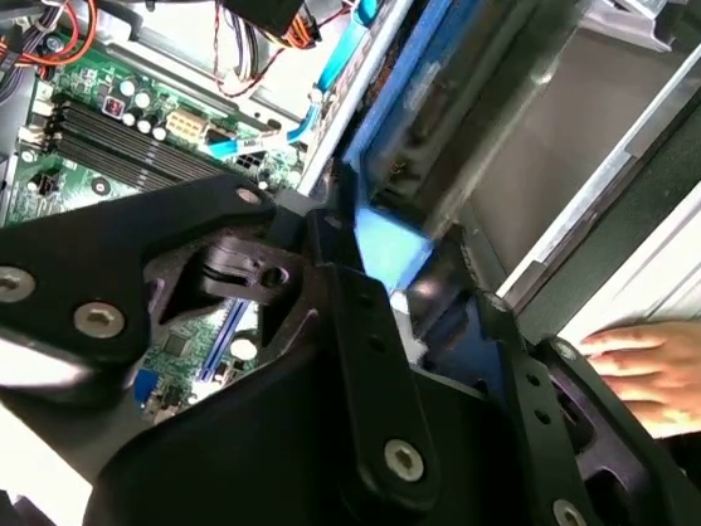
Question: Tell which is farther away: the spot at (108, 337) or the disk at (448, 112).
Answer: Probably the disk at (448, 112).

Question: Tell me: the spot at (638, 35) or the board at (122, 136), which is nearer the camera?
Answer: I'd say the spot at (638, 35).

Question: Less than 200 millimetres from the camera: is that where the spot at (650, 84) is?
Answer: Yes

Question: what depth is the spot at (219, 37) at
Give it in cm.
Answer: Looks like 27.7 centimetres.

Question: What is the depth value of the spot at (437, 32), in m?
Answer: It's 0.133 metres away.

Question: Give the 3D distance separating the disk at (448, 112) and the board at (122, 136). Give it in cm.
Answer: About 22.8 centimetres.

